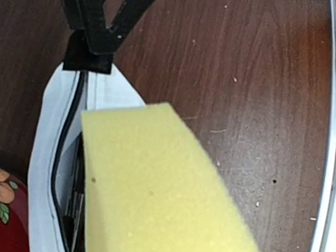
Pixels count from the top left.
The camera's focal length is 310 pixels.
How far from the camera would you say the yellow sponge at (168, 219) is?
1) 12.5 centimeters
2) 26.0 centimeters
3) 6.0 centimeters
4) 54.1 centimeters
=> 3
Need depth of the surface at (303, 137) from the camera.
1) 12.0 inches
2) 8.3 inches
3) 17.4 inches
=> 1
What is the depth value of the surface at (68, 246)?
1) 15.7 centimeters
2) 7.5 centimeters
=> 1
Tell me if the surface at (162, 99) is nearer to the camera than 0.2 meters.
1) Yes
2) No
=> 2
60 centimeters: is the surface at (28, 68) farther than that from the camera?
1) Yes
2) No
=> 2
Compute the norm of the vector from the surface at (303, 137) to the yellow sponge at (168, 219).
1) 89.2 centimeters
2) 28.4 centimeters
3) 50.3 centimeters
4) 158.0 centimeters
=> 2
